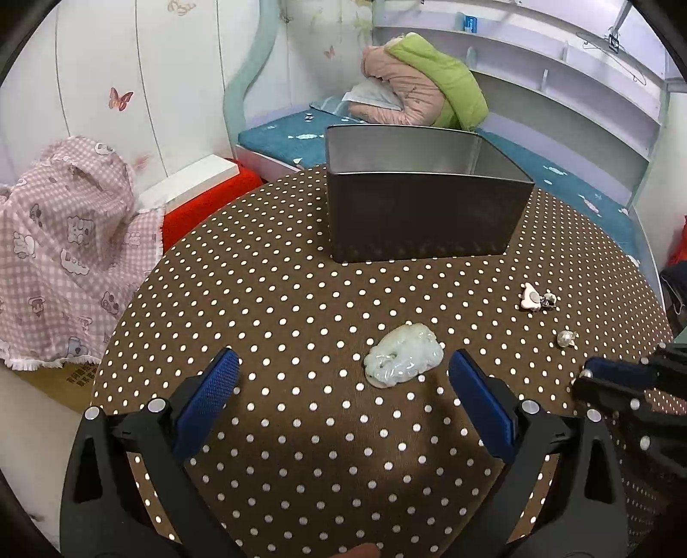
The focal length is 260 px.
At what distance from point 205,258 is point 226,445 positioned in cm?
14.1

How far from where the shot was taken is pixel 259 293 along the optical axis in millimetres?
166

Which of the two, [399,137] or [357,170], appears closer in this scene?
[399,137]

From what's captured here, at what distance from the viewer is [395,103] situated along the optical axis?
1.07 m

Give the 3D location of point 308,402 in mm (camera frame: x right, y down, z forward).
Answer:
(-18, 63, 121)

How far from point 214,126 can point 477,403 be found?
145.3cm

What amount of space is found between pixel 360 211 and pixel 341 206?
1.2 cm

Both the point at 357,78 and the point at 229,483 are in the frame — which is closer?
the point at 229,483

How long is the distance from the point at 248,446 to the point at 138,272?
944 millimetres

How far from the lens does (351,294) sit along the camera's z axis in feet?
0.54

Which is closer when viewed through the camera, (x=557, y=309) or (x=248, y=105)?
(x=557, y=309)

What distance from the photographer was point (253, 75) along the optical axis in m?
1.00

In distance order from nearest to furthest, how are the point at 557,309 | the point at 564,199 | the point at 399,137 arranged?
1. the point at 557,309
2. the point at 399,137
3. the point at 564,199

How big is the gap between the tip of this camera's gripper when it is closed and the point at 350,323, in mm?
23

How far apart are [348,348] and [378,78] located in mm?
1427

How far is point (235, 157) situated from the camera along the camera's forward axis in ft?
4.08

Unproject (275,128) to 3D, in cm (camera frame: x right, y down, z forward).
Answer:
(-34.9, -75.3, 116.5)

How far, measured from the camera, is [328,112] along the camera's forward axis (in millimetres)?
1341

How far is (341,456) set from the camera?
4.03 inches

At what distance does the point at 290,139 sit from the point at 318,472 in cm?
122.3

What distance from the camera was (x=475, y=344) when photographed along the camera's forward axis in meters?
0.14

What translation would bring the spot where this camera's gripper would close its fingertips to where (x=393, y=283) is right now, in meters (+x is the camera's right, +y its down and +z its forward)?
(0.032, -0.030, 0.040)

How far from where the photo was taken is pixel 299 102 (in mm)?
1317

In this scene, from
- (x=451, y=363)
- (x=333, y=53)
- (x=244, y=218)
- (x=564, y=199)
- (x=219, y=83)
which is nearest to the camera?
(x=451, y=363)

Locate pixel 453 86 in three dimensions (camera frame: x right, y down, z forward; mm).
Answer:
(513, -888, 919)

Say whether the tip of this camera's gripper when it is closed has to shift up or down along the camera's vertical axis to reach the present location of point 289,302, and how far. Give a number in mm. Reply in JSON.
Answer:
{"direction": "up", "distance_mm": 19}

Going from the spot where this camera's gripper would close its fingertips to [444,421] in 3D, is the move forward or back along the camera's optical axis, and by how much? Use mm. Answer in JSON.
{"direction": "back", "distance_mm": 19}
